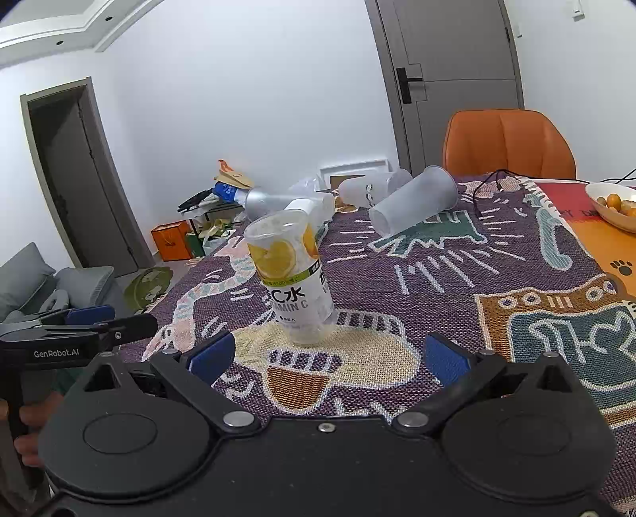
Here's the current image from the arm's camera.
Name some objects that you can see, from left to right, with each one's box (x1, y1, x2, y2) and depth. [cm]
- gray cushion: [55, 266, 114, 309], 124.2 cm
- patterned tablecloth: [122, 177, 636, 509], 29.5 cm
- green rug: [124, 266, 173, 311], 220.3 cm
- orange box: [151, 221, 192, 261], 235.1 cm
- frosted plastic cup: [244, 209, 334, 344], 24.7 cm
- frosted plastic cup: [244, 187, 335, 222], 59.5 cm
- orange fruit: [248, 240, 296, 280], 25.0 cm
- orange fruit: [302, 225, 319, 260], 26.1 cm
- frosted plastic cup: [338, 169, 413, 208], 53.3 cm
- gray door: [367, 0, 522, 174], 133.5 cm
- frosted plastic cup: [369, 166, 459, 237], 45.4 cm
- orange leather chair: [443, 109, 576, 179], 74.4 cm

